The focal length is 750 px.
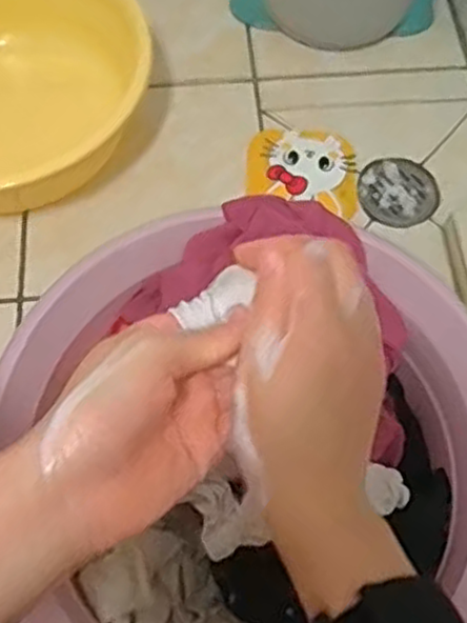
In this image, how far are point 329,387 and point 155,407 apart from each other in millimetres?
76

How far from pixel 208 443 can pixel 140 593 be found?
37.6 centimetres

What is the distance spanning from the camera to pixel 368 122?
39.53 inches

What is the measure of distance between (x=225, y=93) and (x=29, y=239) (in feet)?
1.084

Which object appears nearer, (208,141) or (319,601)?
(319,601)

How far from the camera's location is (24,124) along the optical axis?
1.047 meters

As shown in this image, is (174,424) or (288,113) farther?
(288,113)

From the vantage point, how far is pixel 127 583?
668mm

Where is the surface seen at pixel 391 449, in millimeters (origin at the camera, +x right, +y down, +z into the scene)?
(147, 126, 708)

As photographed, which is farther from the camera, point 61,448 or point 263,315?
point 263,315

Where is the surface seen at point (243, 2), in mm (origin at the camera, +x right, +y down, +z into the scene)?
(15, -461, 1071)

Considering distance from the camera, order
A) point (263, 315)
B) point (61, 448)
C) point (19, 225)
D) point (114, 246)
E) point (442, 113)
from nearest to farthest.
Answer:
point (61, 448), point (263, 315), point (114, 246), point (19, 225), point (442, 113)

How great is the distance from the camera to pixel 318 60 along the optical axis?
3.541ft

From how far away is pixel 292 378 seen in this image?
1.047ft

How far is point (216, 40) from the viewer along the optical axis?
1040 millimetres

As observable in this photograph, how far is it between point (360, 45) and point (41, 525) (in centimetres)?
93.6

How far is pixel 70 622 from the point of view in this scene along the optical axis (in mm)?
616

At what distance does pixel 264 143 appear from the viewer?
38.18 inches

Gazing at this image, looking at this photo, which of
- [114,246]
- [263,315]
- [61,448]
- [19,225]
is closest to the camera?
[61,448]

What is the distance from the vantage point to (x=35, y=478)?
28.2cm

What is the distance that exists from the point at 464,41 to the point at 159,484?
3.090 feet

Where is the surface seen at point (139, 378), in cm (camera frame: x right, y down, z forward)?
(-3.7, 2.6, 29.9)

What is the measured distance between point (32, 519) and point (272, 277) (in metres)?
0.137
